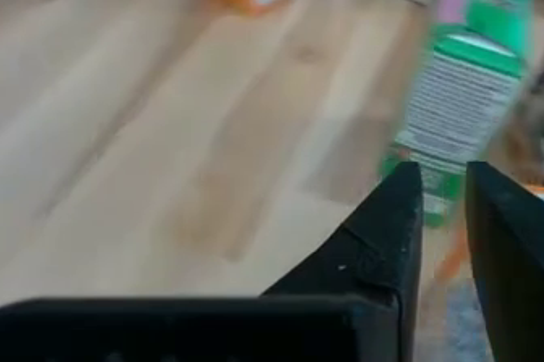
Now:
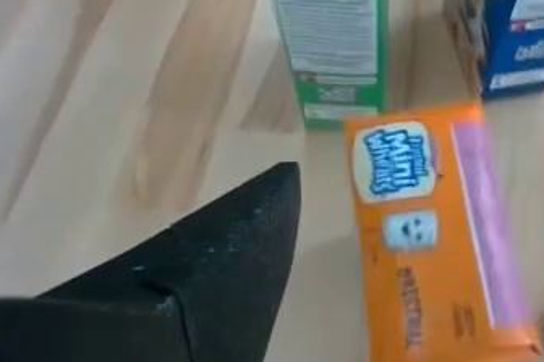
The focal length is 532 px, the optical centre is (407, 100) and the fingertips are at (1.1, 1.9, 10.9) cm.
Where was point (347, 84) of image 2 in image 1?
[436, 169]
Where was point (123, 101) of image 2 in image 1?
[188, 136]
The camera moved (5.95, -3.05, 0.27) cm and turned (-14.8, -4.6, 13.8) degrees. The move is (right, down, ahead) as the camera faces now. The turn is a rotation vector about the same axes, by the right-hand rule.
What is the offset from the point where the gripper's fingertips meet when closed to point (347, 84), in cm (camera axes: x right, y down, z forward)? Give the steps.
Match in image 1: (436, 169)
Lens distortion: small
Corrected for the turn = (436, 169) rotated by (14.8, 4.6, -13.8) degrees = (478, 18)
Shift in x = 478 - 347 = 131 px
Pixels from centre = 478 - 407 = 71 px
Depth = (focal length * move right - pixels from centre * move ahead) / shift = (532 * 5.95 - 71 * 0.27) / 131 = (3165.4 - 19.17) / 131 = 3146.23 / 131 = 24.0 cm
Right of the camera = (x - centre x) * depth / focal length = (347 - 407) * 24.0 / 532 = -2.7 cm
Down from the camera = (y - centre y) * depth / focal length = (84 - 100) * 24.0 / 532 = -0.7 cm
From the fingertips = (right, down, depth) - fingertips = (-2.7, -0.7, 24.0) - (1.1, 1.9, 10.9) = (-3.8, -2.6, 13.1) cm
If I closed now, would that point be between the fingertips? no
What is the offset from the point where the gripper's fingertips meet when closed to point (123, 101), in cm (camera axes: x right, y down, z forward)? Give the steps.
Match in image 1: (188, 136)
Lens distortion: small
Corrected for the turn = (188, 136) rotated by (14.8, 4.6, -13.8) degrees = (234, 45)
Shift in x = 234 - 123 = 111 px
Pixels from centre = 234 - 407 = -173 px
Depth = (focal length * move right - pixels from centre * move ahead) / shift = (532 * 5.95 - (-173) * 0.27) / 111 = (3165.4 - (-46.71)) / 111 = 3212.11 / 111 = 28.9 cm
Right of the camera = (x - centre x) * depth / focal length = (123 - 407) * 28.9 / 532 = -15.4 cm
Down from the camera = (y - centre y) * depth / focal length = (101 - 100) * 28.9 / 532 = 0.1 cm
From the fingertips = (right, down, depth) - fingertips = (-15.4, 0.1, 28.9) - (1.1, 1.9, 10.9) = (-16.5, -1.8, 18.0) cm
If I closed now, would that point be between the fingertips? no
